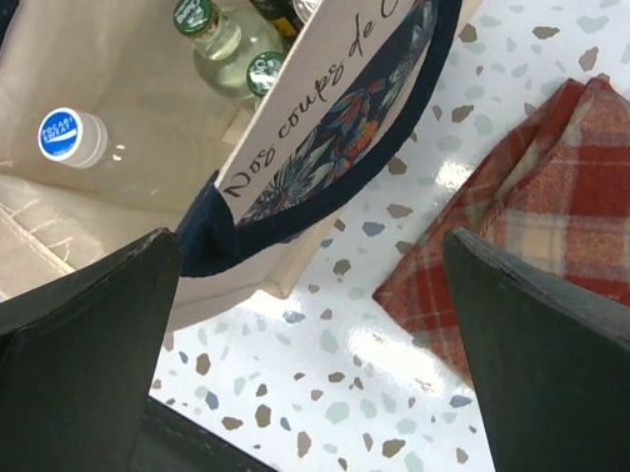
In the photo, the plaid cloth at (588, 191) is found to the right of the gripper.
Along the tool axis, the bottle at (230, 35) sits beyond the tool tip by 19cm.
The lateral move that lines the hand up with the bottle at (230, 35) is 5cm left.
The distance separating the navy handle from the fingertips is 5cm.
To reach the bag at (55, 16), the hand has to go left.
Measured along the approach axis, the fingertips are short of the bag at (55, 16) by 16cm.
